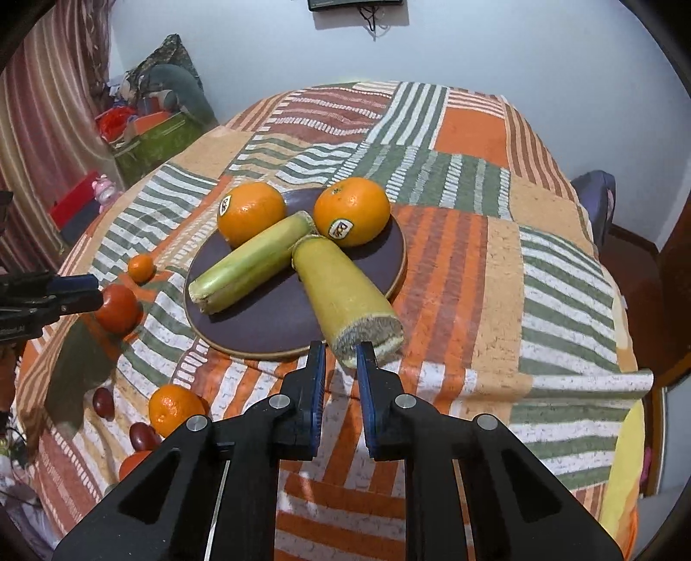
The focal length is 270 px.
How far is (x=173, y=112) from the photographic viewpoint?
108.2 centimetres

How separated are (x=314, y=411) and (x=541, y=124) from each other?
1.433 m

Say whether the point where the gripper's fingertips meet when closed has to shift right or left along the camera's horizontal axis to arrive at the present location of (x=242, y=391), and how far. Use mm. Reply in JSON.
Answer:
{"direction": "left", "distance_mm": 63}

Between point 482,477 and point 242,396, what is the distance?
14.5cm

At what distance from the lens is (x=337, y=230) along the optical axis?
0.197 meters

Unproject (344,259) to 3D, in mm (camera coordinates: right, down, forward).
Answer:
(4, -17, 170)

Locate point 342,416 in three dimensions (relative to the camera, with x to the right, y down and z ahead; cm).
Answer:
(0.3, 7.5, 14.0)

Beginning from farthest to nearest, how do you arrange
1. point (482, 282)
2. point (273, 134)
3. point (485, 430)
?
point (273, 134)
point (482, 282)
point (485, 430)

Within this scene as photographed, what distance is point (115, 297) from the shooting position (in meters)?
0.190

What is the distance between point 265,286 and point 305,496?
15.6cm

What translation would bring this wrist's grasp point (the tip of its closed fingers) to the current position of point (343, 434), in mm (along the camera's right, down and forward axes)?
(2, 46, 3)

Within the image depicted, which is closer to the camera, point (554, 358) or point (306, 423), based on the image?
point (306, 423)

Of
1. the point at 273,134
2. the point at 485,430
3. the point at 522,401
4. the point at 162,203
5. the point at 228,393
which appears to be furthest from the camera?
the point at 273,134

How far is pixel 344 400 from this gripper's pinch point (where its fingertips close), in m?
0.035

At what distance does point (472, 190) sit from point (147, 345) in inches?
15.27

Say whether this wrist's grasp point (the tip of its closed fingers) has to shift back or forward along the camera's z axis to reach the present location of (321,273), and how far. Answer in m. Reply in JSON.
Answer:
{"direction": "forward", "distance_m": 0.031}

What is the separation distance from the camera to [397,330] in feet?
0.413

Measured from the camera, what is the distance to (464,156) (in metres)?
0.307

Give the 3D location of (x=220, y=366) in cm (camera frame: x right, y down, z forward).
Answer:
(-8.2, 5.6, 16.8)

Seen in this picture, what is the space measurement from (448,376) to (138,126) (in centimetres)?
161.8

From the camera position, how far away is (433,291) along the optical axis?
186mm

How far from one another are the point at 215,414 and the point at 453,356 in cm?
15.6

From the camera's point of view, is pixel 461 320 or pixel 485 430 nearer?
pixel 485 430

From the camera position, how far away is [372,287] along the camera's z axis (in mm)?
141

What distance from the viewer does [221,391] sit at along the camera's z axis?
15.6cm

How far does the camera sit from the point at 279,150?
0.380 m
